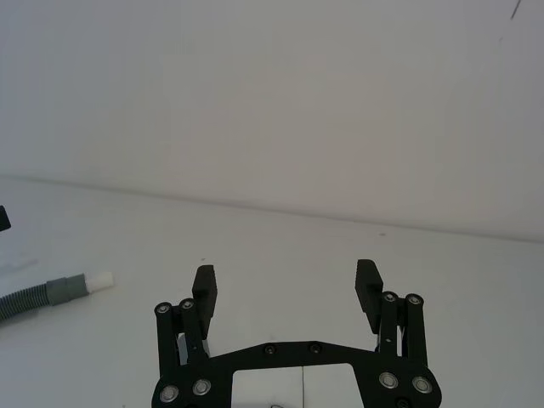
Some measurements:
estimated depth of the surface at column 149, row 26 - 49.5 cm
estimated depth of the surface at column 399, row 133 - 50.7 cm
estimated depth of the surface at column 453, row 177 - 52.8 cm
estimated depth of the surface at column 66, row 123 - 61.6 cm
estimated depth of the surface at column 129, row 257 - 45.5 cm
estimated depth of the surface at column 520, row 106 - 45.7 cm
